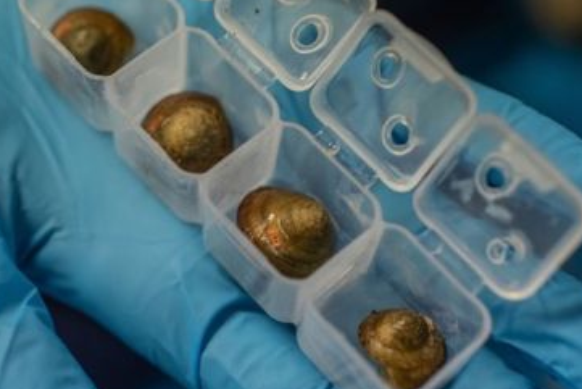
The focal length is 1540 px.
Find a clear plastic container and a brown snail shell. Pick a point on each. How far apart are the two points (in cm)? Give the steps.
Clear plastic container: at (382, 292), depth ≈ 25.5 cm
Brown snail shell: at (287, 230), depth ≈ 24.3 cm
Difference in the image plane ≈ 1.9 cm
Depth difference = 25.5 - 24.3 = 1.2 cm
Distance = √(difference in the image plane² + depth difference²) = √(1.9² + 1.2²) = 2.2 cm
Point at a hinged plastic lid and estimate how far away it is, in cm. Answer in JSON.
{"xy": [503, 209], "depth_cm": 23.8}
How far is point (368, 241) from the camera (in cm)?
24.8
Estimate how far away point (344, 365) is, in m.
0.24
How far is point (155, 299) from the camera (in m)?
0.25
